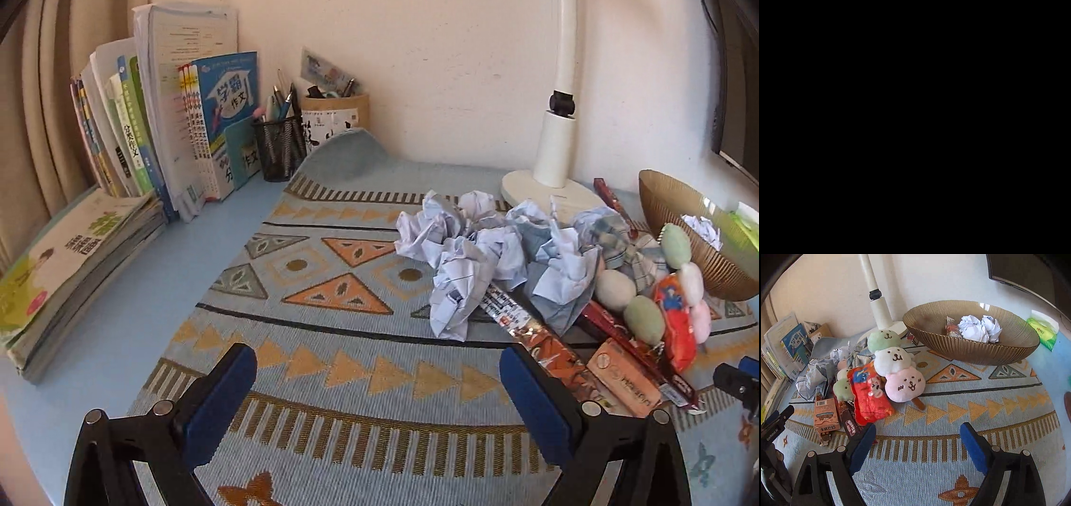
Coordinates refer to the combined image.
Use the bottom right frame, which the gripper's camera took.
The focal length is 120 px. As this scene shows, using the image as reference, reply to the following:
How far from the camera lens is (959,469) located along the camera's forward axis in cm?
9.6

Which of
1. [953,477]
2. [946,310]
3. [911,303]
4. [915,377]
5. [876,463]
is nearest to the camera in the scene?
[953,477]

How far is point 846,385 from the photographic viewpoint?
0.496 ft

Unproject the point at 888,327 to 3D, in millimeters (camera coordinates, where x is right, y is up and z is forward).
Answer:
(-87, 192, 313)

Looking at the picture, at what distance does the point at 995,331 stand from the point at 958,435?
221mm

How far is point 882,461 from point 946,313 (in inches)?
13.28

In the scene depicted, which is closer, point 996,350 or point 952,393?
point 996,350

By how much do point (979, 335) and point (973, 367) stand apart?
59mm

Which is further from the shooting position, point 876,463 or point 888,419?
point 888,419

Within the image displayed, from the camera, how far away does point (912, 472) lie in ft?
0.338

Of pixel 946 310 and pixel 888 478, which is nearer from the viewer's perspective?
pixel 888 478

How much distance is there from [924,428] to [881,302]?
0.330 m

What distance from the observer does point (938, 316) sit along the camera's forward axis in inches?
10.23

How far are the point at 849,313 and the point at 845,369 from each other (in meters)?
0.325

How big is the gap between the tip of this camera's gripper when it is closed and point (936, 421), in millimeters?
21

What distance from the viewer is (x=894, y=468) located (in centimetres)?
10.8

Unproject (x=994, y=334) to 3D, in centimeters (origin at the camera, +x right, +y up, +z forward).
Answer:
(16.2, 12.0, 19.1)

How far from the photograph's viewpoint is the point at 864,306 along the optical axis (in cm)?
31.0

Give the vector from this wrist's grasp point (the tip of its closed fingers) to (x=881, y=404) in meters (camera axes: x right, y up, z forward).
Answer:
(-0.044, 0.022, 0.011)

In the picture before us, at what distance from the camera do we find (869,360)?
0.565ft

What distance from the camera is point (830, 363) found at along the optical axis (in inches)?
6.93

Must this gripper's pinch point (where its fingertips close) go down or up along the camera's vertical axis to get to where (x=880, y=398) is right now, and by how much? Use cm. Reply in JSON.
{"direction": "up", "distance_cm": 2.9}

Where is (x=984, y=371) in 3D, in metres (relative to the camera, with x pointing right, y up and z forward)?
(0.108, 0.033, 0.170)

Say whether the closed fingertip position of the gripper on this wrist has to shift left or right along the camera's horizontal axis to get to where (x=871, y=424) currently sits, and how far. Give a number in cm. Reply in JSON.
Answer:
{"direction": "left", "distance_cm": 4.2}

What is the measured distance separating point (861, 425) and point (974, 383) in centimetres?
16.3

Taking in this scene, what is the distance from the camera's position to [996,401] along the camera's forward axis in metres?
0.135

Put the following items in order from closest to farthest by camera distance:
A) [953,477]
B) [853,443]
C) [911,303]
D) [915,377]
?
[853,443], [953,477], [915,377], [911,303]
